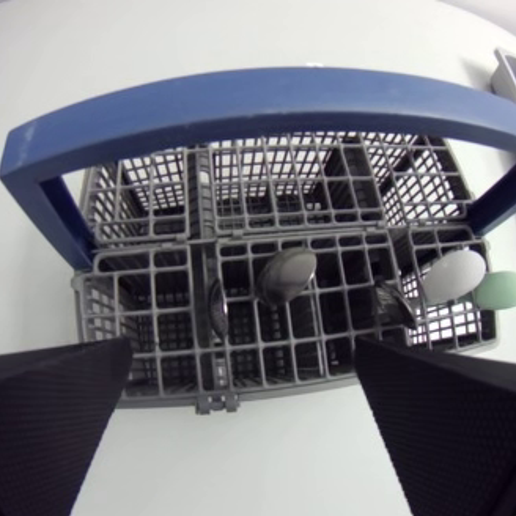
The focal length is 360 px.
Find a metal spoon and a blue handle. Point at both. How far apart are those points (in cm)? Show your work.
Metal spoon: pixel (290, 271), depth ≈ 13.9 cm
Blue handle: pixel (290, 107), depth ≈ 7.4 cm
Offset in the image plane ≈ 4.0 cm
Depth offset = 13.9 − 7.4 = 6.5 cm
Total distance = √(offset in the image plane² + depth offset²) = √(4.0² + 6.5²) = 7.6 cm
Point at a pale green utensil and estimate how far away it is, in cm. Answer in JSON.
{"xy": [504, 291], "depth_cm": 14.9}
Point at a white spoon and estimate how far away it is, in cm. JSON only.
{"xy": [452, 276], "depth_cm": 14.4}
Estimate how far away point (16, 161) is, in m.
0.08
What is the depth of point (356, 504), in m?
0.23
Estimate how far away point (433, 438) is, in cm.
6.2
